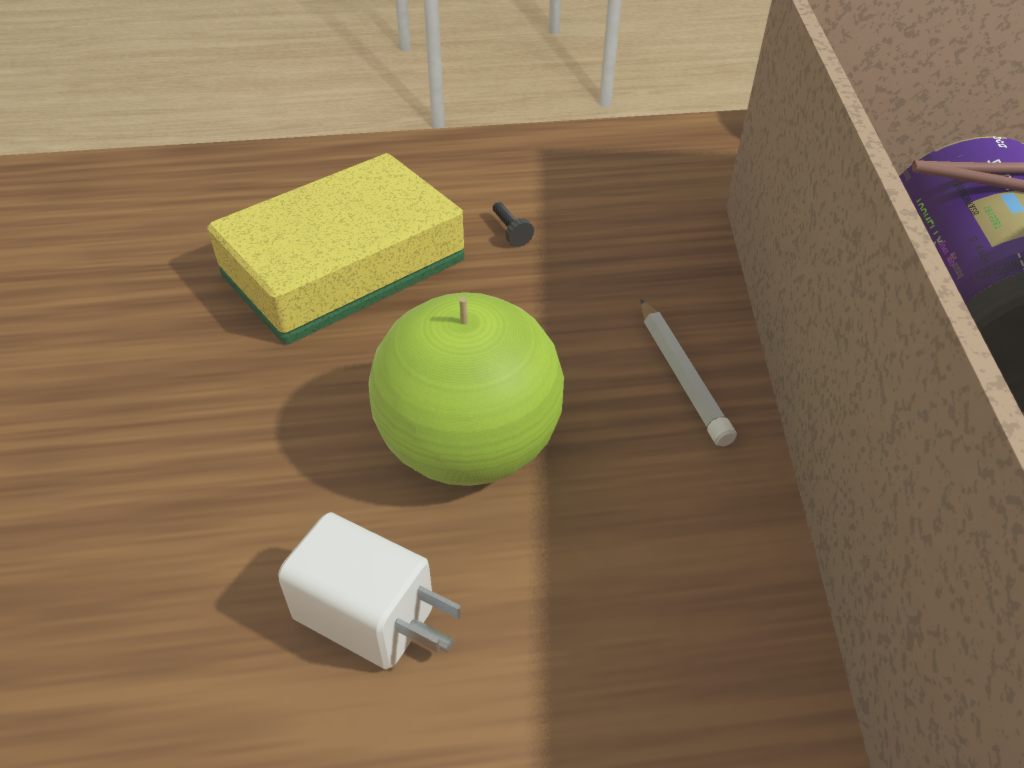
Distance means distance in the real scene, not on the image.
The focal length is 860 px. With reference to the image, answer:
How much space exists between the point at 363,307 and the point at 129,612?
16.6 cm

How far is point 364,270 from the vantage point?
382 millimetres

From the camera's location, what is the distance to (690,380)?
354mm

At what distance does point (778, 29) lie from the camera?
0.37 m

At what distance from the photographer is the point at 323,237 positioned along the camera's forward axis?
15.10 inches

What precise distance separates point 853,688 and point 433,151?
35.3 cm

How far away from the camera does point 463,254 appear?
1.372ft

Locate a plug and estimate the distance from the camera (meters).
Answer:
[363,591], 0.259 meters

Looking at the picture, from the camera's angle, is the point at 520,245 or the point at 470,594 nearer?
the point at 470,594

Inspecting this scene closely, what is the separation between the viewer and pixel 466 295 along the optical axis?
30.8cm

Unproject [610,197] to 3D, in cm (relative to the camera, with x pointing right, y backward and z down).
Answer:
(5.3, -46.0, -10.0)

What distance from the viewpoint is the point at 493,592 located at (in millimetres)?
295

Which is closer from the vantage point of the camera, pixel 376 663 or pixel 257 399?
pixel 376 663

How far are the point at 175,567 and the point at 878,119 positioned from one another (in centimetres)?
36.8

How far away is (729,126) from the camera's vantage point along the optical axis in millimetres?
513

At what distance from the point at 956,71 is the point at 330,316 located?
12.11 inches

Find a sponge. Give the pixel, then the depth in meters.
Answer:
[337,245], 0.380 meters

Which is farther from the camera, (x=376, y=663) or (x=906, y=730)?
(x=376, y=663)

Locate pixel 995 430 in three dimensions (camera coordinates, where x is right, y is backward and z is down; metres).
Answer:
(0.109, -0.193, 0.010)
